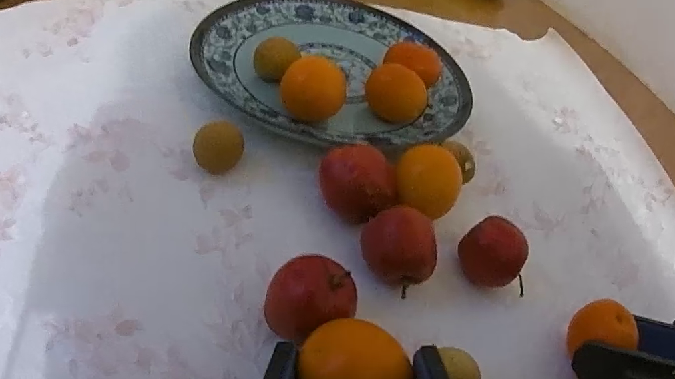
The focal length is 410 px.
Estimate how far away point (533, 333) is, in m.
0.177
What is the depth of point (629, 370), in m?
0.130
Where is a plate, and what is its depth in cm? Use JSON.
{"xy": [217, 25], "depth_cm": 22.2}
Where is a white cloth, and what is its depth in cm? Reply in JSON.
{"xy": [37, 315], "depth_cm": 12.0}
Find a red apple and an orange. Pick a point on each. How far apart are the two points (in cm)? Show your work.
Red apple: at (308, 295), depth ≈ 12.7 cm
Orange: at (355, 372), depth ≈ 10.4 cm
Gap in the image plane ≈ 2.3 cm
Depth gap = 12.7 − 10.4 = 2.3 cm
Total distance = √(gap in the image plane² + depth gap²) = √(2.3² + 2.3²) = 3.3 cm
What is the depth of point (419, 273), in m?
0.155
